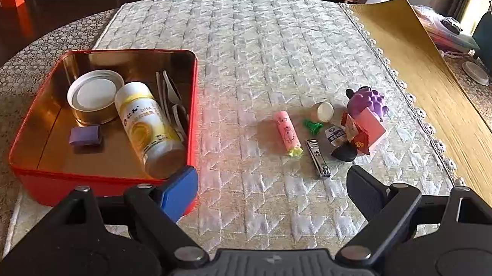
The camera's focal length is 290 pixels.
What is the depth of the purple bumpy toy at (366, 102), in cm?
37.9
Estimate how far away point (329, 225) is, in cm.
25.5
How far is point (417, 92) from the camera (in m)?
0.453
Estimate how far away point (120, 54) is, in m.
0.312
